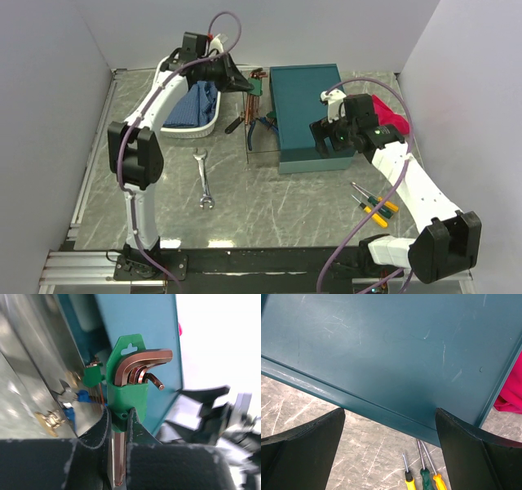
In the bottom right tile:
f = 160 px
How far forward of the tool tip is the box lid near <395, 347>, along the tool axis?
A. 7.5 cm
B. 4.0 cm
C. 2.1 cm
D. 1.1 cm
B
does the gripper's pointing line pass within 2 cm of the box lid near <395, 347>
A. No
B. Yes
A
